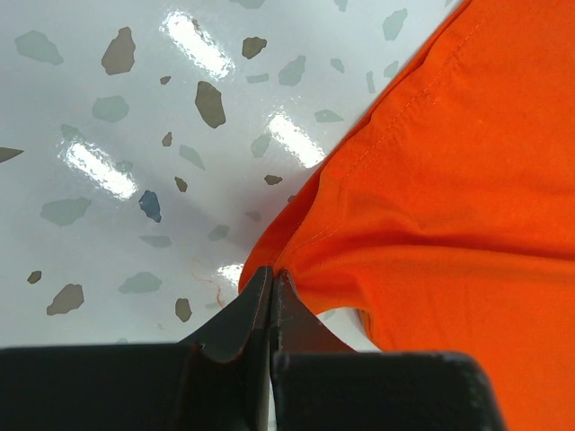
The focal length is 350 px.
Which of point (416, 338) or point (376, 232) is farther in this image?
point (416, 338)

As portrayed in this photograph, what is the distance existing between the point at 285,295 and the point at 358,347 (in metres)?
0.13

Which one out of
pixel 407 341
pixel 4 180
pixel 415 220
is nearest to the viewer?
pixel 4 180

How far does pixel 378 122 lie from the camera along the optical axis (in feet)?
0.59

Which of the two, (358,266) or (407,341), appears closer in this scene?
(358,266)

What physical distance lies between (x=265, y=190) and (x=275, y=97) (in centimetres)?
4.6

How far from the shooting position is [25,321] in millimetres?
168

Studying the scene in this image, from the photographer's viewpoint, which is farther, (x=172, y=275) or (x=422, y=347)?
(x=422, y=347)

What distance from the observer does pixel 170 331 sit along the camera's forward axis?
186 millimetres

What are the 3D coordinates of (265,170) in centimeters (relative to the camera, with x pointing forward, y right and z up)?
(17.6, -1.4, 2.4)

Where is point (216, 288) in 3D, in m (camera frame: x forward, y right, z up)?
(0.186, -0.041, -0.037)

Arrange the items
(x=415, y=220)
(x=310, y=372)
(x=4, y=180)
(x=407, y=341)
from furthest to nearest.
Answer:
(x=407, y=341)
(x=415, y=220)
(x=4, y=180)
(x=310, y=372)

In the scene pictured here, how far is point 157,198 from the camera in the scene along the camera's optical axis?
16.8 cm

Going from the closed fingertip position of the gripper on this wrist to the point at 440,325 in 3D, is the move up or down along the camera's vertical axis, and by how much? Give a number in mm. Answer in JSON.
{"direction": "down", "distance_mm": 42}

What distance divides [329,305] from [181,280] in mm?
79

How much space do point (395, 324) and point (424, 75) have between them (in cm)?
14.1

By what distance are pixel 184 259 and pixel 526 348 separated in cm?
23.8

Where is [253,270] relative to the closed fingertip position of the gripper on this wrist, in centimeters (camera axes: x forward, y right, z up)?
(3.5, -1.2, -0.3)

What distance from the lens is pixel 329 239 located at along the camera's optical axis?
182 millimetres

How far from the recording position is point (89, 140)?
0.15 m

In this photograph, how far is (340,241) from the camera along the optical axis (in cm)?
18.4

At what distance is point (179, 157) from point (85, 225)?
0.05m

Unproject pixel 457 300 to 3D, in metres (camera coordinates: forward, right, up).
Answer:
(0.215, 0.101, -0.051)

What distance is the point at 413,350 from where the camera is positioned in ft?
0.71

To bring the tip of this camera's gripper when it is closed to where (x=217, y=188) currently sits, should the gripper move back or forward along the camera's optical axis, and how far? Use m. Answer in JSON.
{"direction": "forward", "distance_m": 0.025}

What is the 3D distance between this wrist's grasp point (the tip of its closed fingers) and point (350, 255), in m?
0.06

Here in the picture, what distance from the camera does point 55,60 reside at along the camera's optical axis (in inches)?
5.72
